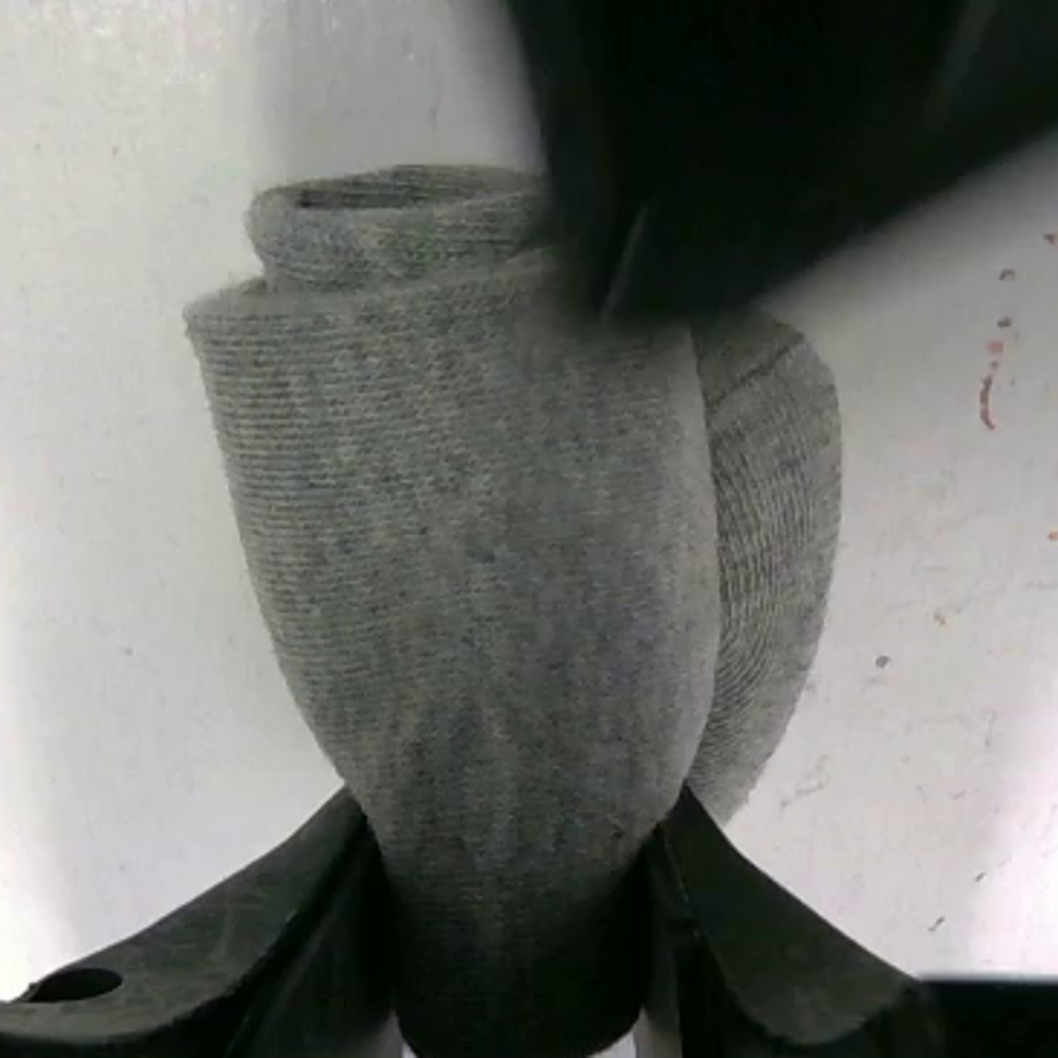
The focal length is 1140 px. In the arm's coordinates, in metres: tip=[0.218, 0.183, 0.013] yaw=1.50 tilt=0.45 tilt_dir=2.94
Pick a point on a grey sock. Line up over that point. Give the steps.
Grey sock: pixel (472, 472)
Going straight down, the gripper lands at: (523, 773)
Offset right in the image: about -0.004 m
Offset up in the image: about 0.051 m
Image right, in the arm's axes = (cos(yaw), sin(yaw)) = (cos(1.50), sin(1.50)) = (0.071, 0.997)
Image up, in the arm's axes = (-sin(yaw), cos(yaw)) = (-0.997, 0.071)
Move = offset right * image right + offset up * image up = -0.004 * (0.071, 0.997) + 0.051 * (-0.997, 0.071) = (-0.051, 0.000) m
Goal = tip + move = (0.218, 0.183) + (-0.051, 0.000) = (0.167, 0.183) m
Length of the move = sqrt((-0.051)^2 + 0.000^2) = 0.051 m
Lined up already (within 0.02 m)? 0.051 >= 0.02, so no
